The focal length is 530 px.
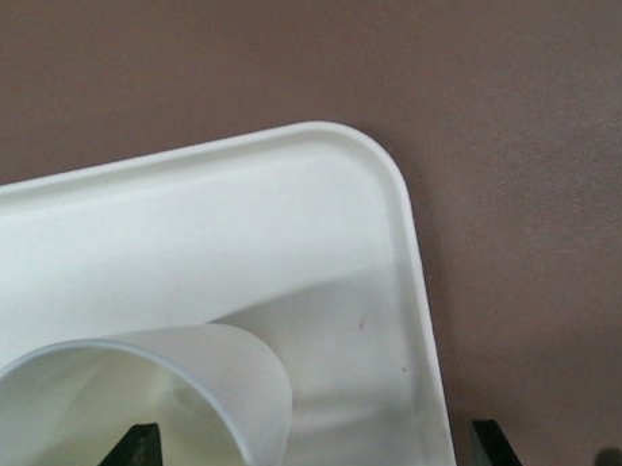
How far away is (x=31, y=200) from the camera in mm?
213

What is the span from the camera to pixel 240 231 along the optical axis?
0.200 metres

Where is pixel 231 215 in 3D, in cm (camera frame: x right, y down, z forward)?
(-3.0, -0.7, 20.1)

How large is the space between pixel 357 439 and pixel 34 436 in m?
0.105

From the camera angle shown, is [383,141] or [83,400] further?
[383,141]

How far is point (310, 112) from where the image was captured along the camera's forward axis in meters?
0.199

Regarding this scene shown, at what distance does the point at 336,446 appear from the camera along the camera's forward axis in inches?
7.63

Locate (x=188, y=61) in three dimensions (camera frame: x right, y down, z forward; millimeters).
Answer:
(-47, -66, 207)

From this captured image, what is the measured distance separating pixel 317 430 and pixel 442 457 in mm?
47

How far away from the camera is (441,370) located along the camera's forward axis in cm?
19.1

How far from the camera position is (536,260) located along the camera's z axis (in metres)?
0.185

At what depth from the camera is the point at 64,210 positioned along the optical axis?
21.3 cm

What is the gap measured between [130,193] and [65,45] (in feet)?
0.217

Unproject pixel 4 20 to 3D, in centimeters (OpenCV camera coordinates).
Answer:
(-12.3, -8.5, 22.0)

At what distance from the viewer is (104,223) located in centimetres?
21.0

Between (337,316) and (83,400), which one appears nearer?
(83,400)

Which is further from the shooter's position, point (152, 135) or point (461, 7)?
point (152, 135)

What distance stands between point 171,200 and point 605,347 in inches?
6.70

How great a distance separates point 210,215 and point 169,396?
0.232 ft

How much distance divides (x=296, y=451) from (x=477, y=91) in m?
0.150

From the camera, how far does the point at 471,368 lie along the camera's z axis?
189 mm
